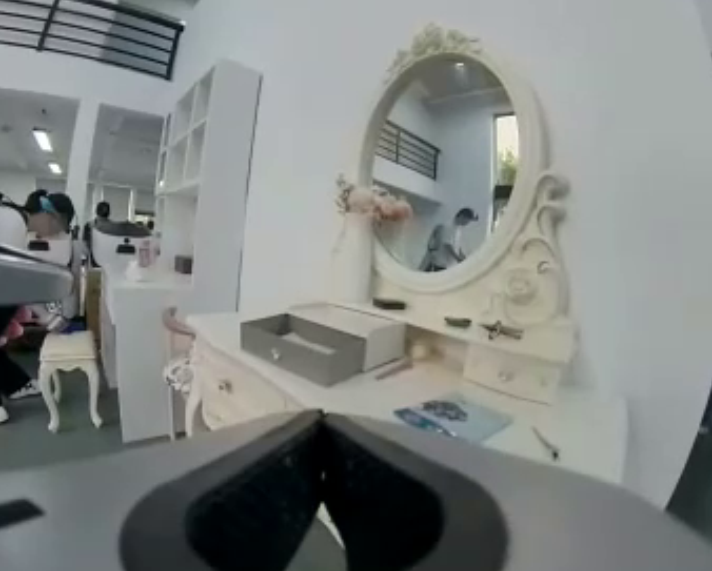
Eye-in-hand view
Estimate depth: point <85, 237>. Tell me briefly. The photo places point <85, 237> at a depth of 2457 mm.
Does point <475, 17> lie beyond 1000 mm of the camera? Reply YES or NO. NO
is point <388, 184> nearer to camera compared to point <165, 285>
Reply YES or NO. YES
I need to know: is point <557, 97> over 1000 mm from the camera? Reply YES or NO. NO
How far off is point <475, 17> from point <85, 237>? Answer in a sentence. Measured point to point, point <85, 237> and point <475, 17> are 3461 mm apart.
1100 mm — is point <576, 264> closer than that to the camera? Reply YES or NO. YES
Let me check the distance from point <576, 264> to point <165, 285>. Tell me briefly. The estimated distance from point <165, 285> to point <576, 264> is 1501 mm.
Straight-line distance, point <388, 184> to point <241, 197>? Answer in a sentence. Measured point to point, point <388, 184> and point <241, 197> are 879 mm apart.
